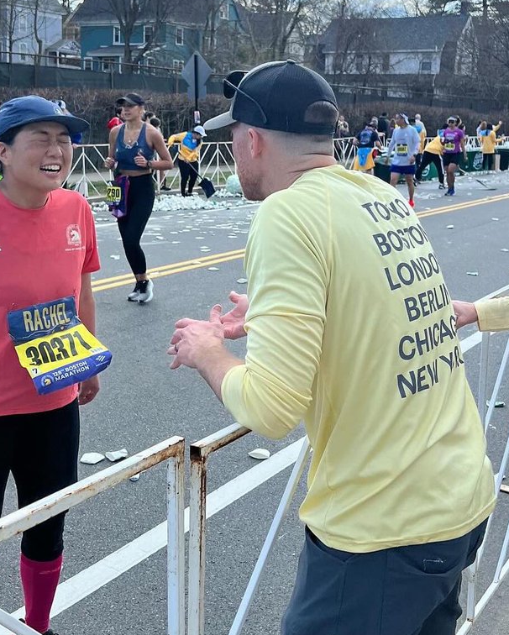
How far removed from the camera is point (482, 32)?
55.0 m

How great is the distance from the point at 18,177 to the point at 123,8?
162ft

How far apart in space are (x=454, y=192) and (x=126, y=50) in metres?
30.4

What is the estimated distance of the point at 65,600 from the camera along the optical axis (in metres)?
3.17

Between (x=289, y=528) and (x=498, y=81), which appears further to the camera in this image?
(x=498, y=81)

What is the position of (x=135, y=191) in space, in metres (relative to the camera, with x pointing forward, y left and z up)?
(7.50, 1.12, 1.19)

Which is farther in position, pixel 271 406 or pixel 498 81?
pixel 498 81

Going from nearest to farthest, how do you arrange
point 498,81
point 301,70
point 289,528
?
point 301,70, point 289,528, point 498,81

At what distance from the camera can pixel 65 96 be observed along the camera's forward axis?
74.1ft

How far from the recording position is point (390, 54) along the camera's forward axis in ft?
190

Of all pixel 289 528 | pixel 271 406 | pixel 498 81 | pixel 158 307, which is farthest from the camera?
pixel 498 81

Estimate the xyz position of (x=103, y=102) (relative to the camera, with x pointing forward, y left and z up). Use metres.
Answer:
(23.05, 4.39, 6.28)

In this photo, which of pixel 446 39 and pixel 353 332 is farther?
pixel 446 39

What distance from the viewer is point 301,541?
12.2 ft

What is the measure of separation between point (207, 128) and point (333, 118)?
72 centimetres

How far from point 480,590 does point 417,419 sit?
83.5 inches

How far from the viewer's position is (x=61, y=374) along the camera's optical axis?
2526 millimetres

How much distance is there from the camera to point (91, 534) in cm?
366

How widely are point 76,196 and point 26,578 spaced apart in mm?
1307

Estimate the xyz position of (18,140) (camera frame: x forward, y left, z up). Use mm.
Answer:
(2513, 750, 561)

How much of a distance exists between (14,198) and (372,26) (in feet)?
182

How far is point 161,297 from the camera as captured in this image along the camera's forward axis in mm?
8044

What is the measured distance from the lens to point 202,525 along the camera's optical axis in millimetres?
1680
